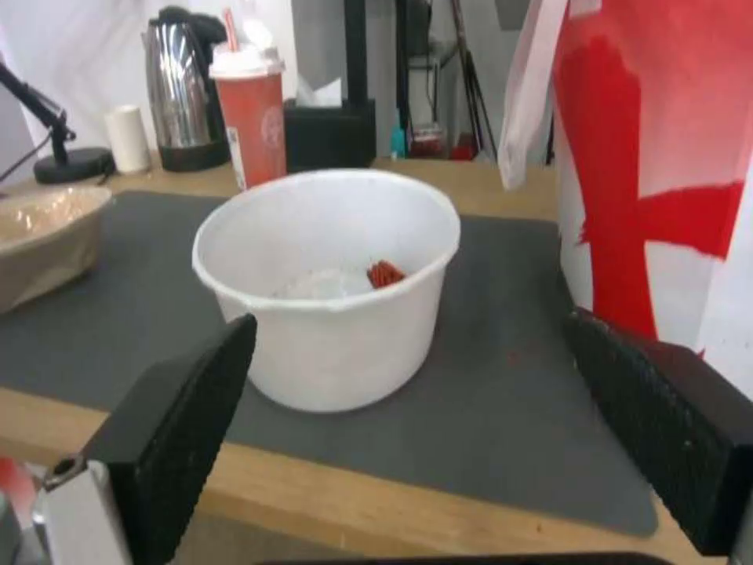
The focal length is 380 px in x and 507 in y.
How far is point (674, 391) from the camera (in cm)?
8.0
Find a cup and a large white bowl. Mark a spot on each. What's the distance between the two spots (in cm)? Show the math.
Cup: pixel (247, 73), depth: about 42.9 cm
Large white bowl: pixel (336, 354), depth: about 27.3 cm
Gap across the image: about 24.7 cm
Depth gap = 42.9 - 27.3 = 15.6 cm
Distance = sqrt(gap across the image^2 + depth gap^2) = sqrt(24.7^2 + 15.6^2) = 29.2 cm
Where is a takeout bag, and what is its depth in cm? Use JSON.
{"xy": [652, 77], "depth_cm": 21.0}
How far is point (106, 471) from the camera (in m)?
0.067
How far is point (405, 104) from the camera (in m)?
1.457
